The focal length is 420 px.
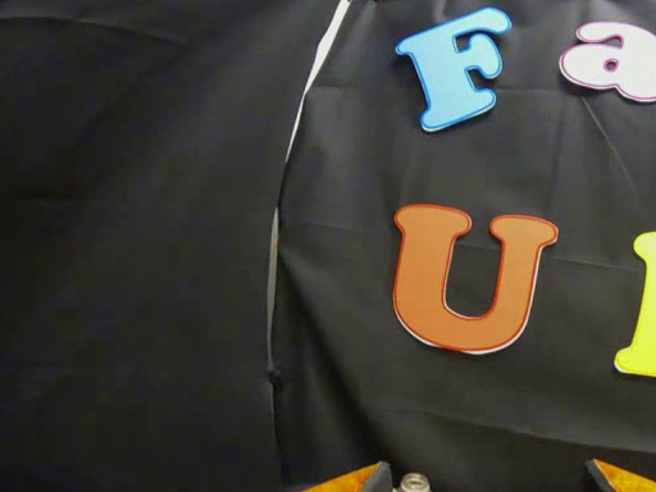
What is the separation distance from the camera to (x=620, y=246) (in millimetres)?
553

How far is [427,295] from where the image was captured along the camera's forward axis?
0.74m

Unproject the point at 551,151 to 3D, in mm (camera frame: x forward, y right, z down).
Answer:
(646, 386, -208)

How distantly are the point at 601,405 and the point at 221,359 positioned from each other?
2.408ft

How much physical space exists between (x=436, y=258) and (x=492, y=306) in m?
0.15

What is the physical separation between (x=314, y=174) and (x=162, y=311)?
0.44 metres

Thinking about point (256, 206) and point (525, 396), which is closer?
point (525, 396)

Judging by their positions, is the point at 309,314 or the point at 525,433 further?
the point at 309,314

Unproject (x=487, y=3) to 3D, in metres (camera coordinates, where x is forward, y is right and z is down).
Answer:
(0.762, 0.286, -0.665)

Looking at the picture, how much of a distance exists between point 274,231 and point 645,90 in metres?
0.82

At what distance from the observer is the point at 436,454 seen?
65.7cm

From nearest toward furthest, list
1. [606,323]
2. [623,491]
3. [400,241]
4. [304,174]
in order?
1. [623,491]
2. [606,323]
3. [400,241]
4. [304,174]

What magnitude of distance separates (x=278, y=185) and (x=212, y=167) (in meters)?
0.17

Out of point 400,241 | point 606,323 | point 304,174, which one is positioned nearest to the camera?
point 606,323

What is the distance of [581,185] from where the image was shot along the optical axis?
1.997ft

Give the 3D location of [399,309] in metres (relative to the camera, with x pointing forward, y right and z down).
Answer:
(0.761, 0.134, 0.136)

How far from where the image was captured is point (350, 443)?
79.1 centimetres

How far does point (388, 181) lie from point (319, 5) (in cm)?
57.3

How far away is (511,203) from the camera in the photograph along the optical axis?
0.68 metres

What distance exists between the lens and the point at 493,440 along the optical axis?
60.4 cm

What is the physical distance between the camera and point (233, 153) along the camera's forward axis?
31.79 inches

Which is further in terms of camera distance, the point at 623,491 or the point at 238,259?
the point at 238,259

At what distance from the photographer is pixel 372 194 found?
0.83 metres
